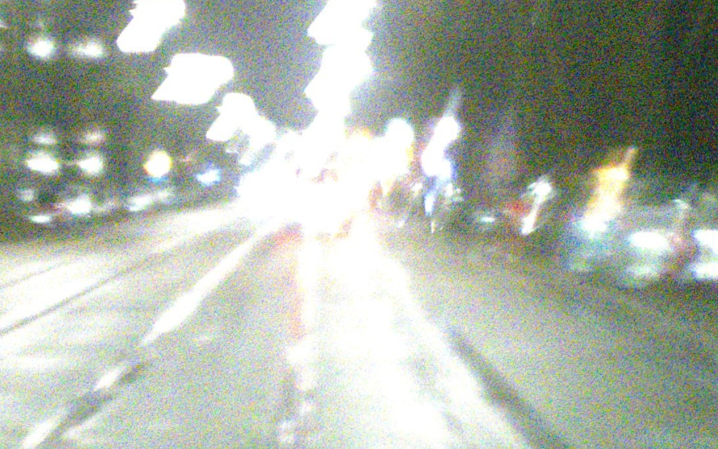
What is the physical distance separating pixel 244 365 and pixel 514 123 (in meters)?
56.0

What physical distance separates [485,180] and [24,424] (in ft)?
198

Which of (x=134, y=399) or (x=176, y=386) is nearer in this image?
(x=134, y=399)

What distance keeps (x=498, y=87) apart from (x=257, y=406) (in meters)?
59.5

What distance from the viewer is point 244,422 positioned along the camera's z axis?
13902mm

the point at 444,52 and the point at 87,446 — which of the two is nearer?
the point at 87,446

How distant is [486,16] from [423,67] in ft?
8.76

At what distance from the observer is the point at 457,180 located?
74.4 metres

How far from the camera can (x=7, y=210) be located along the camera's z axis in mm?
66540

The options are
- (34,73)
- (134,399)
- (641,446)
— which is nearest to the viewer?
(641,446)

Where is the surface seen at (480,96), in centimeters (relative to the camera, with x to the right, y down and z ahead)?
(397, -415, 7423)

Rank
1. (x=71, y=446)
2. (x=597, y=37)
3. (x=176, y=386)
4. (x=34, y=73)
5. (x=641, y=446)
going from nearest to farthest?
(x=71, y=446)
(x=641, y=446)
(x=176, y=386)
(x=597, y=37)
(x=34, y=73)

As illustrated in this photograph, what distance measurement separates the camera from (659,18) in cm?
4758

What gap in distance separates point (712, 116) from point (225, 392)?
5074 centimetres

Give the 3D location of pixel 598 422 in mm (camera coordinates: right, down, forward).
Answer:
(1526, 1255, 14507)

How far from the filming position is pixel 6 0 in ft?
232

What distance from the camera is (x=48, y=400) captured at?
15753 millimetres

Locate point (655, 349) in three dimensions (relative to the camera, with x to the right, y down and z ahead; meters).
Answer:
(2.79, 1.17, 21.39)

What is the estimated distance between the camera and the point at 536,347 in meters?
20.6

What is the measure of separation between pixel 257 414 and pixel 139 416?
1.04 meters

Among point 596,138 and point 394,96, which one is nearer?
point 596,138

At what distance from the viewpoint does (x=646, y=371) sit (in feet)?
61.4

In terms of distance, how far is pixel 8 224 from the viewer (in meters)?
65.7
